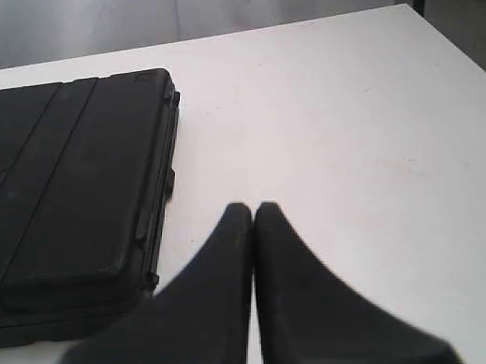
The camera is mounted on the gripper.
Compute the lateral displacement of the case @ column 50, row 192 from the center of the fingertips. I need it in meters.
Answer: left: 0.138 m
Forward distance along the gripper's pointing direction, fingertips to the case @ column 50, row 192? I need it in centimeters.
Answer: 19.5 cm
